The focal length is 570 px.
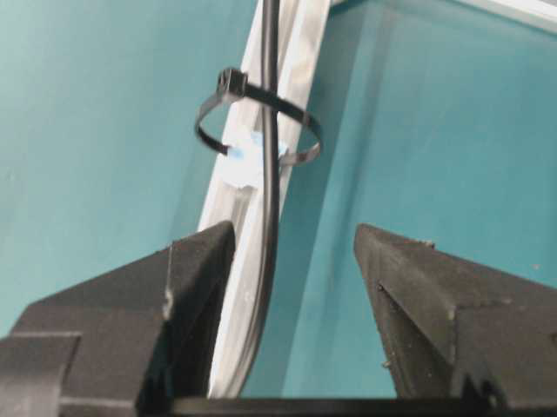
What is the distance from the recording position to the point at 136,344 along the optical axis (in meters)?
0.072

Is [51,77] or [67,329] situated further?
[51,77]

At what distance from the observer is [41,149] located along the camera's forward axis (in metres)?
0.237

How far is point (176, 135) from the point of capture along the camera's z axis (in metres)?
0.248

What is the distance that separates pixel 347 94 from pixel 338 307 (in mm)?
99

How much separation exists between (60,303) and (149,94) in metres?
0.183

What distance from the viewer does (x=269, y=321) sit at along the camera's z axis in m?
0.238

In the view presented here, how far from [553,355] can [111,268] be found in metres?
0.190

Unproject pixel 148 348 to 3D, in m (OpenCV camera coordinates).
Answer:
(-0.016, 0.017, 0.071)

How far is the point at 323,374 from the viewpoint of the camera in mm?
237

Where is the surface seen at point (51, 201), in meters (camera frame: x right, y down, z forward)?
(-0.092, -0.006, 0.233)

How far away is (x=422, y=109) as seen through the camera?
270mm

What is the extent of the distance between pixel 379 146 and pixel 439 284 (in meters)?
0.177

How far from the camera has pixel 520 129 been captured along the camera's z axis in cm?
27.6

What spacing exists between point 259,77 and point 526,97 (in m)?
0.138

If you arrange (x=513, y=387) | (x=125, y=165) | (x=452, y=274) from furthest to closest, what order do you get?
1. (x=125, y=165)
2. (x=452, y=274)
3. (x=513, y=387)

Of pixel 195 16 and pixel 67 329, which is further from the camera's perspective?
pixel 195 16

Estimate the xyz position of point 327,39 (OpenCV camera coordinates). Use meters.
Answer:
(0.025, -0.084, 0.269)

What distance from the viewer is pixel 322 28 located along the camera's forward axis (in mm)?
251

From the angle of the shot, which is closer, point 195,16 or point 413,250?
point 413,250

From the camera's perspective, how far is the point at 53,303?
82mm

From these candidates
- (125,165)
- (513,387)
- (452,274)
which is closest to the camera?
(513,387)
